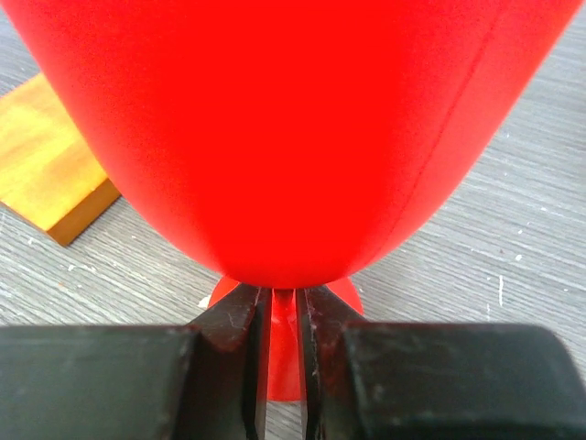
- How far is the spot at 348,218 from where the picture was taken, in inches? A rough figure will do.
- Depth: 3 in.
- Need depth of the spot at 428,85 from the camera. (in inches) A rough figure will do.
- I'd estimate 2 in.
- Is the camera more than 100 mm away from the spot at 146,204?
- no
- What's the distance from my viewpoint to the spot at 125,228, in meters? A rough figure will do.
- Depth: 0.21 m.
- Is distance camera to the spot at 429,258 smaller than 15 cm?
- no
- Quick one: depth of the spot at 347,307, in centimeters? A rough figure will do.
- Maybe 9 cm.
